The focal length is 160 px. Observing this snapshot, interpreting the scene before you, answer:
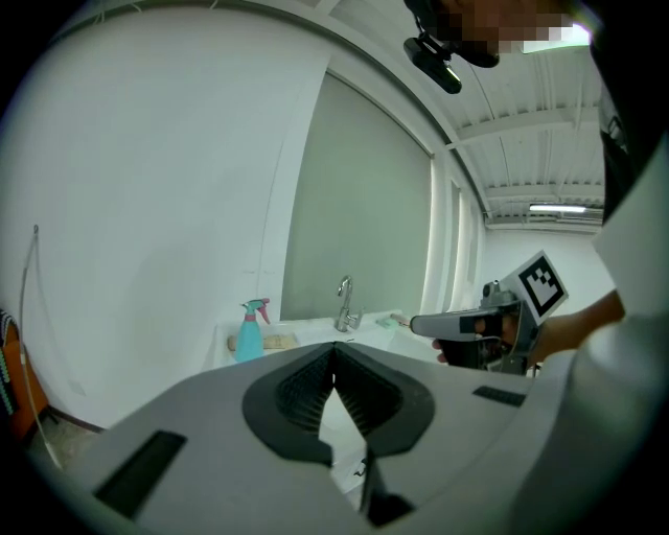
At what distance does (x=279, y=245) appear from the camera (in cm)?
57.3

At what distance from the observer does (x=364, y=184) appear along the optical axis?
39.12 inches

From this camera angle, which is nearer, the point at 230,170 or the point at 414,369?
the point at 414,369

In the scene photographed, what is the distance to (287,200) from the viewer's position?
1.874 feet

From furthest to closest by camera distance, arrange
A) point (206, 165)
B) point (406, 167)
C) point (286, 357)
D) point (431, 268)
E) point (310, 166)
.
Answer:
point (431, 268), point (406, 167), point (310, 166), point (206, 165), point (286, 357)

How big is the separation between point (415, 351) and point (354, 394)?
29.68 inches

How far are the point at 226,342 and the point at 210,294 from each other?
0.17 meters

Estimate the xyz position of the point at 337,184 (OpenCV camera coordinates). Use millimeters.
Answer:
(18, -498, 881)

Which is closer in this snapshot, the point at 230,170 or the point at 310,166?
the point at 230,170

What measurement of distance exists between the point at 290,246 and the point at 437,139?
2027 mm

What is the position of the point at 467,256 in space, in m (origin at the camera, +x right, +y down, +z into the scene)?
(2.095, -0.169, 2.039)

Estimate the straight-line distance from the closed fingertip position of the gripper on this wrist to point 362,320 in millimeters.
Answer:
752

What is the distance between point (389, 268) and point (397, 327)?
53.8 cm

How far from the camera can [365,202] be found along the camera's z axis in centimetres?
101.6

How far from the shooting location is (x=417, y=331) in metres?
0.18

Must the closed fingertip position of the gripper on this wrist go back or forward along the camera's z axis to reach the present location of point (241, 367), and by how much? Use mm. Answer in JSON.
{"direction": "back", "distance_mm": 45}

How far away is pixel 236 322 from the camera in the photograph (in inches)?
20.02

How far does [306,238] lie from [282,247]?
26.0 cm

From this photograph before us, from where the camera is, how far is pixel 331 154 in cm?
83.6

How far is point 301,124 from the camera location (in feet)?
1.83

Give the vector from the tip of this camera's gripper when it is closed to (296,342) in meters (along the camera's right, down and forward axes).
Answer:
(-0.146, 0.221, 0.425)

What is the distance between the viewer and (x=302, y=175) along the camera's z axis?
2.502ft

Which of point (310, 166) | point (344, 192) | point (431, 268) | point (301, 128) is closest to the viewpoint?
point (301, 128)

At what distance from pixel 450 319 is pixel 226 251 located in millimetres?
608

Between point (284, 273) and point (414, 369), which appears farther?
point (284, 273)

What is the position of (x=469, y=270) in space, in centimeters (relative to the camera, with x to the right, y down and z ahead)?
(266.3, 5.5, 253.8)

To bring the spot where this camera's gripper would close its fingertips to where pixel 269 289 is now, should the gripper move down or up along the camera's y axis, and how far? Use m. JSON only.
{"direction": "down", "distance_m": 0.032}
